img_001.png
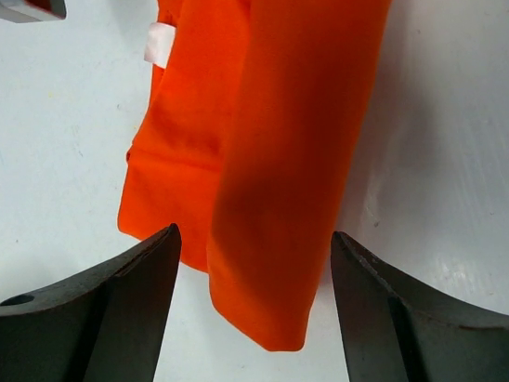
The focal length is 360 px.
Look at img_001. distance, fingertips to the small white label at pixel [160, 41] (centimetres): 15.6
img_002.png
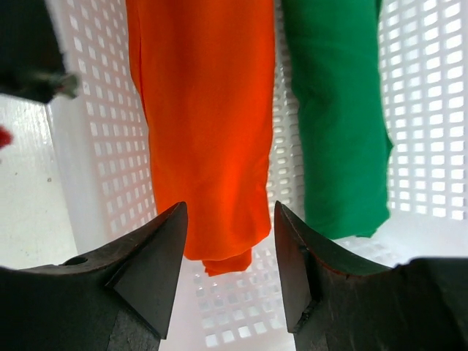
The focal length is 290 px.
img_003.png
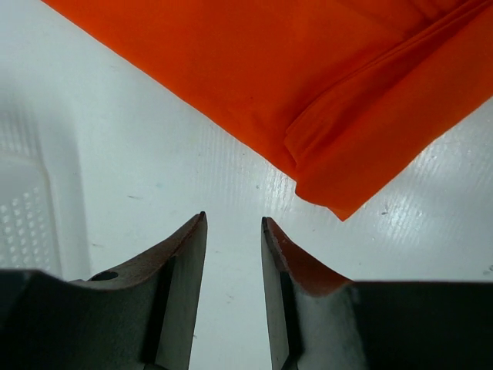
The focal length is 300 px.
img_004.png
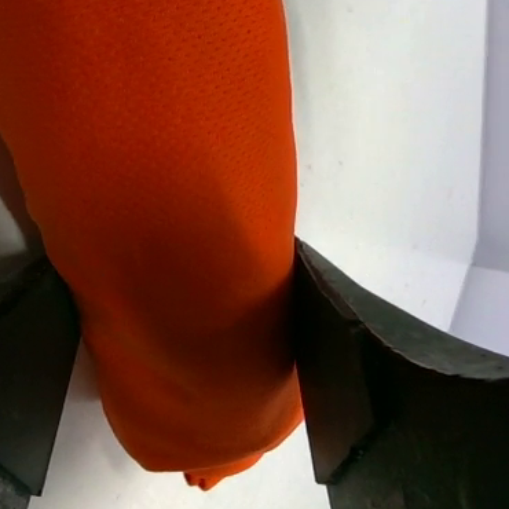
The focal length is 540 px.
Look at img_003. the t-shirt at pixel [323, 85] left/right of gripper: right
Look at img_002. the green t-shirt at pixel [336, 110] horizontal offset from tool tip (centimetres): right: 6.5
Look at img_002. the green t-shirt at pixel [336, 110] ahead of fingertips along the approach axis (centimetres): 5.8
